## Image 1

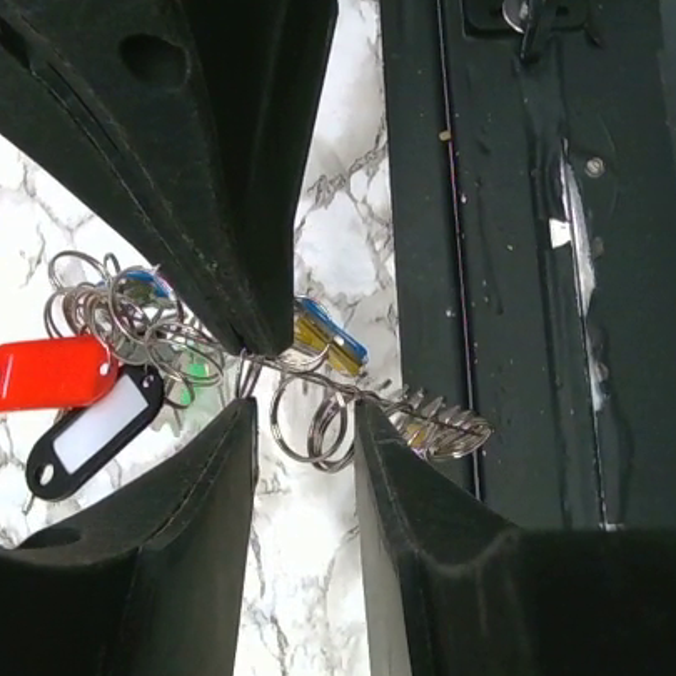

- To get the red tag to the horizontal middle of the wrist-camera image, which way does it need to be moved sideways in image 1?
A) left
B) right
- B
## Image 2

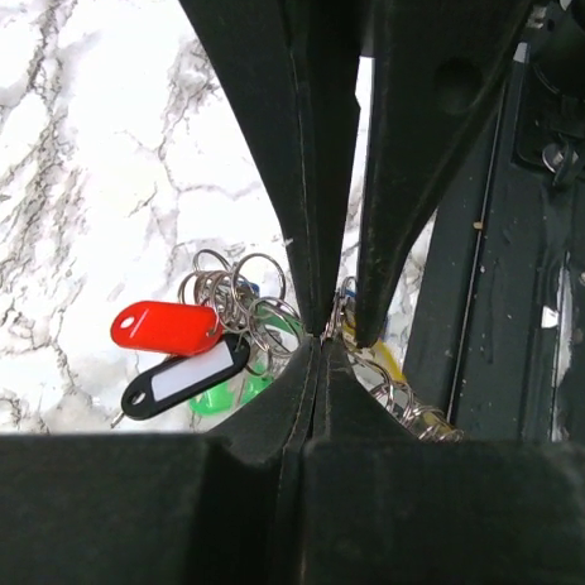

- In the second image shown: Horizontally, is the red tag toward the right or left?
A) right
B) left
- B
